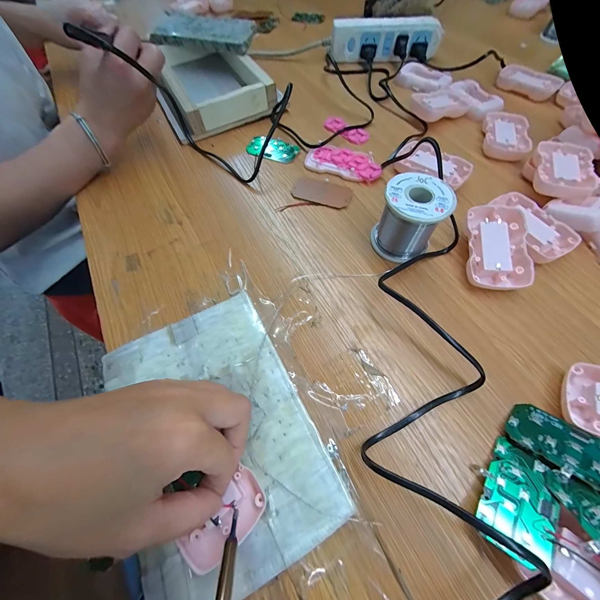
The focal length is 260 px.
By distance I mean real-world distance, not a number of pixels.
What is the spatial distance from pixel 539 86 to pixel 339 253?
47.1cm

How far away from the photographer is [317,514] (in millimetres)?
179

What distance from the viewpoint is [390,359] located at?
0.234 metres

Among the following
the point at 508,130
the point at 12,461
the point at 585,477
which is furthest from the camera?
the point at 508,130

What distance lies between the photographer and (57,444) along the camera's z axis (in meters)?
0.106

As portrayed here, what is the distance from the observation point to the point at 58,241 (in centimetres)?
46.4

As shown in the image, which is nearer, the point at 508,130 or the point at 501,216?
the point at 501,216

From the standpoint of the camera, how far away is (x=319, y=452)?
0.642 feet

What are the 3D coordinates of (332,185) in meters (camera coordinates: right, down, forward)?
(0.042, -0.148, 0.337)

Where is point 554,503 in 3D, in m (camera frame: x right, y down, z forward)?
(0.164, 0.131, 0.168)

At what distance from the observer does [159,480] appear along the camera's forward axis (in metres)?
0.114

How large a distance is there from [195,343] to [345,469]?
0.161m

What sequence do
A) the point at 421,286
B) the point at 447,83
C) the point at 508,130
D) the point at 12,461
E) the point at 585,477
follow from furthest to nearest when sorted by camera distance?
the point at 447,83
the point at 508,130
the point at 421,286
the point at 585,477
the point at 12,461

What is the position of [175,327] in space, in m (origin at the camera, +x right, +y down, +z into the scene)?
(-0.117, 0.026, 0.245)

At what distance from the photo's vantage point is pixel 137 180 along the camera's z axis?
1.162 feet

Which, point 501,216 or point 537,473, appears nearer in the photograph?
point 537,473

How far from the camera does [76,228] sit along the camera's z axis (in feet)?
1.530

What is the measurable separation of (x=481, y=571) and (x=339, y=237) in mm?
295

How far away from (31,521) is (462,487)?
9.46 inches

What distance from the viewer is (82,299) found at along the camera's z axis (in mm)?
693

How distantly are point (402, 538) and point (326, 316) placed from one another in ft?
0.562

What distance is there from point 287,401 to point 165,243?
0.226 metres
